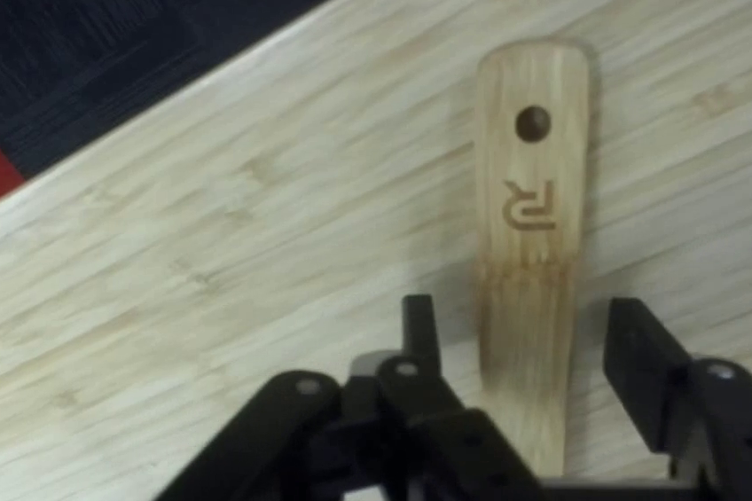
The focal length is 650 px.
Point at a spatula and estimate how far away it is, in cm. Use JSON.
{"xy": [528, 247], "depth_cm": 15.2}
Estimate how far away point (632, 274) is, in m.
0.174
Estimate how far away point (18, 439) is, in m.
0.211
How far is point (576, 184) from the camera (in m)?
0.148
